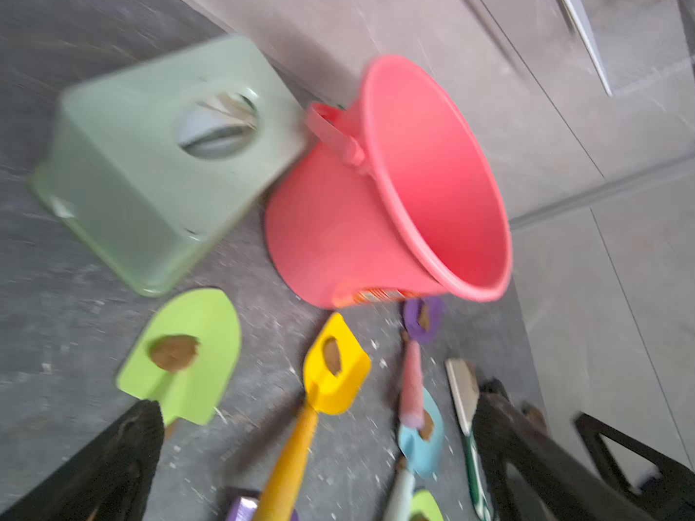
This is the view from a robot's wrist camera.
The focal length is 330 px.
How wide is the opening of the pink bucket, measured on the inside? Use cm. 19.7
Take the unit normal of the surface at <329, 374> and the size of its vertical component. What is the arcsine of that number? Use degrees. 81
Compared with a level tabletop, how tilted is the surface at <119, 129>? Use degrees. 5
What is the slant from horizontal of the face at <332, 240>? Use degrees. 85
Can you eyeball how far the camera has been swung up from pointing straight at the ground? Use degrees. 48
